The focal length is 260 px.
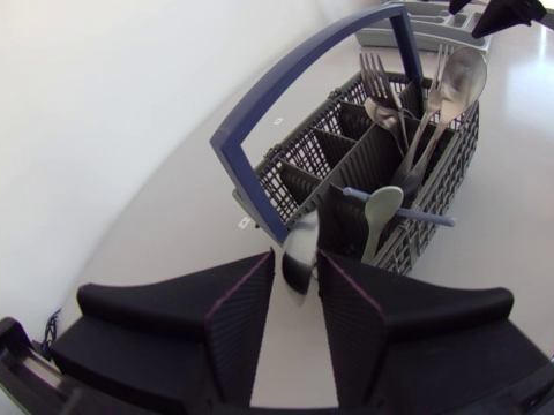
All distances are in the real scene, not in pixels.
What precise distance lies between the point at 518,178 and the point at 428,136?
16.2 cm

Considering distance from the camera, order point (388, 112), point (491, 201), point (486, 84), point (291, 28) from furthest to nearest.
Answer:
point (291, 28)
point (486, 84)
point (491, 201)
point (388, 112)

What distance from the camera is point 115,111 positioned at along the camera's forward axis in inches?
20.18

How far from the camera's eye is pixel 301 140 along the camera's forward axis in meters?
0.255

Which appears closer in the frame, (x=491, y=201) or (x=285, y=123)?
(x=491, y=201)

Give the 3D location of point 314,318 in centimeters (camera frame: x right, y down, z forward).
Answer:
(3.8, 12.0, 26.1)

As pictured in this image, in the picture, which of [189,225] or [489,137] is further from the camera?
[189,225]

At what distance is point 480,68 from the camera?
0.149 m

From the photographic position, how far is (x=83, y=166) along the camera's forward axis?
49.9 cm

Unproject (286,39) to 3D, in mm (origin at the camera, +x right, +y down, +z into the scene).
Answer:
(25, -572, 764)

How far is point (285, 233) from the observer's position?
0.181 metres

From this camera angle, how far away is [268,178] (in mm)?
246

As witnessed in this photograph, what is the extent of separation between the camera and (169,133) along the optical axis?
0.631 m

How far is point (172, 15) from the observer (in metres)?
0.500

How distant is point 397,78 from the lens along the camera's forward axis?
24.7cm

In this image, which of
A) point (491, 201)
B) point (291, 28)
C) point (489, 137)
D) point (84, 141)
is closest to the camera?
point (491, 201)

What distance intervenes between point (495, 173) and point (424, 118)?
0.493 feet

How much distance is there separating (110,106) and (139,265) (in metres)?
0.374

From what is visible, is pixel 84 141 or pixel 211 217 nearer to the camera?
pixel 211 217

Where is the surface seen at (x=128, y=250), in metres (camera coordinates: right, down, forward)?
(-0.316, 0.096, 0.490)

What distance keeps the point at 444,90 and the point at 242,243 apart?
1.018 ft

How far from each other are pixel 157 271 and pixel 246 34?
0.688 m
